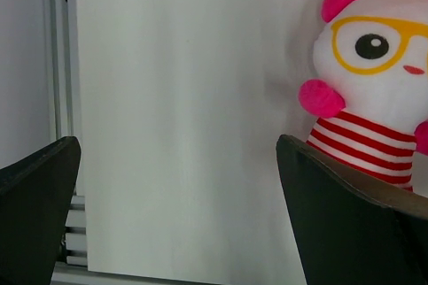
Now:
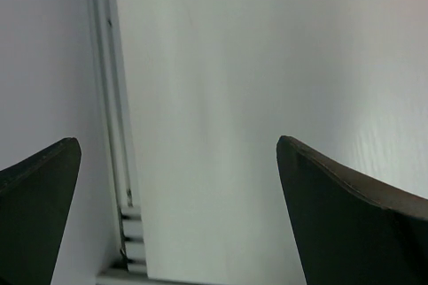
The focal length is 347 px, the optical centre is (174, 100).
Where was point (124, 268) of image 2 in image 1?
[62, 260]
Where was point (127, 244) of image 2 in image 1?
[67, 235]
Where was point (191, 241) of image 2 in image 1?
[137, 233]
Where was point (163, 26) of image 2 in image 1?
[123, 7]
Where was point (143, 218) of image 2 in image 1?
[86, 209]
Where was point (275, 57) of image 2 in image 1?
[236, 50]
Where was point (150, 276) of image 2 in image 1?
[90, 269]
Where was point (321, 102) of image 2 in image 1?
[277, 99]
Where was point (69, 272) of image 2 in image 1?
hidden
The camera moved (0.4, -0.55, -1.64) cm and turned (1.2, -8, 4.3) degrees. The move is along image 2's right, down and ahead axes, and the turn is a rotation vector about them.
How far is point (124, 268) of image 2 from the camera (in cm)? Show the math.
Match in image 1: (62, 260)
Lens distortion: small
Corrected for the turn = (62, 260) rotated by (-1.2, 8, -4.3) degrees = (125, 270)
Disparity in y = 270 − 268 = 2 px, too small to triangulate
Depth ≈ 47.2 cm
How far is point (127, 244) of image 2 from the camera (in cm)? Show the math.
Match in image 1: (67, 235)
Lens distortion: small
Corrected for the turn = (67, 235) rotated by (-1.2, 8, -4.3) degrees = (128, 245)
Disparity in x = 128 − 127 = 1 px, too small to triangulate
Depth ≈ 46.8 cm
